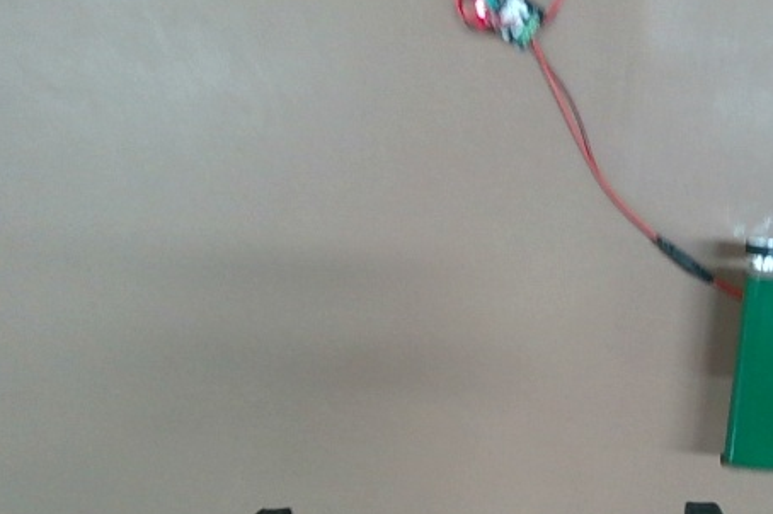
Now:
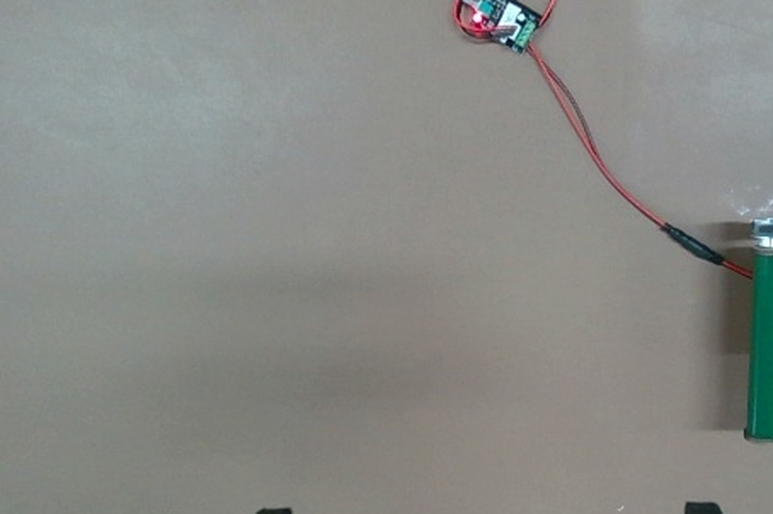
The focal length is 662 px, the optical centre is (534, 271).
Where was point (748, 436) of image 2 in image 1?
[724, 462]
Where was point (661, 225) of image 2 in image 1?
[652, 238]
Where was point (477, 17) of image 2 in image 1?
[480, 9]
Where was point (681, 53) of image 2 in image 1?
[687, 62]
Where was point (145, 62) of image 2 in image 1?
[134, 26]
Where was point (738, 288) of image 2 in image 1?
[726, 309]
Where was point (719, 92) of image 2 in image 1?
[722, 106]
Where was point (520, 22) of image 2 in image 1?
[523, 18]
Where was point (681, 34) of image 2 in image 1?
[688, 43]
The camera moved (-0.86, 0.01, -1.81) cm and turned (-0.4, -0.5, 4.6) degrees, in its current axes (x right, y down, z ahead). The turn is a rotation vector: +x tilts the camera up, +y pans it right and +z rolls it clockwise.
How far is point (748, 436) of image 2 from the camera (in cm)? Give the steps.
In image 1: (724, 462)
Lens distortion: small
Corrected for the turn = (724, 462) rotated by (0.4, 0.5, -4.6) degrees = (744, 441)
Parallax in y = 441 − 436 = 5 px, too small to triangulate
Depth ≈ 53.4 cm
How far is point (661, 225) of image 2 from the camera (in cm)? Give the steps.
In image 1: (652, 238)
Lens distortion: small
Corrected for the turn = (652, 238) rotated by (0.4, 0.5, -4.6) degrees = (655, 224)
Parallax in x = 655 − 661 = -6 px, too small to triangulate
Depth ≈ 56.7 cm
